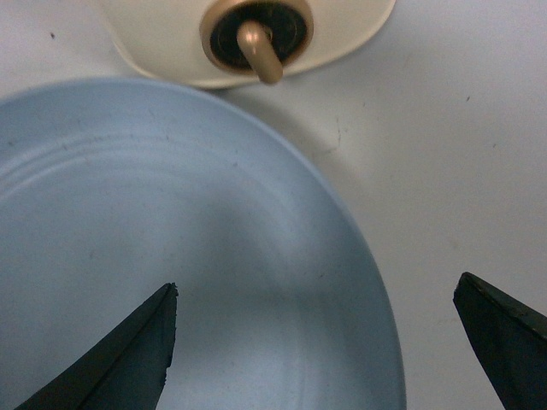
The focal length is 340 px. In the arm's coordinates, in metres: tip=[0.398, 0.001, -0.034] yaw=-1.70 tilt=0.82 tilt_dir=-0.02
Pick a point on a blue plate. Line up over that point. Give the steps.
Blue plate: pixel (141, 184)
Going straight down, the gripper lands at: (303, 291)
Gap right in the picture ≈ -0.073 m
Gap up in the picture ≈ 0.046 m
Picture right, in the arm's axes = (cos(yaw), sin(yaw)) = (cos(-1.70), sin(-1.70)) = (-0.129, -0.992)
Picture up, in the arm's axes = (-sin(yaw), cos(yaw)) = (0.992, -0.129)
Move = gap right × picture right + gap up × picture up = -0.073 × (-0.129, -0.992) + 0.046 × (0.992, -0.129) = (0.055, 0.066) m
Goal = tip + move = (0.398, 0.001) + (0.055, 0.066) = (0.453, 0.067) m
Distance to move = √(0.055² + 0.066²) = 0.086 m
Lined up before the move (within 0.02 m)? 0.086 ≥ 0.02, so no
